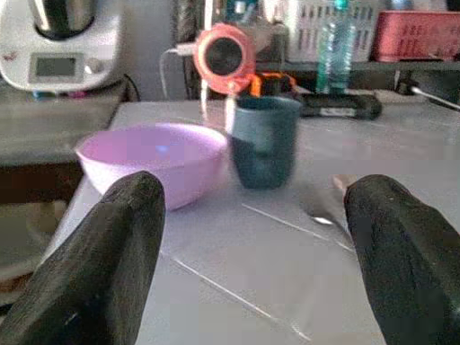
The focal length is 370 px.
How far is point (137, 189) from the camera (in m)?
0.088
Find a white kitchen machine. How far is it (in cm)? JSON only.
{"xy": [60, 23], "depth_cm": 85.5}
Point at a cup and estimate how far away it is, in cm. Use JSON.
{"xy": [264, 134], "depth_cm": 35.4}
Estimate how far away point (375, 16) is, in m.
0.849
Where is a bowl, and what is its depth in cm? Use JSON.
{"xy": [182, 154], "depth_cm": 40.3}
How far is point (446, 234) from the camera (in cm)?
6.9
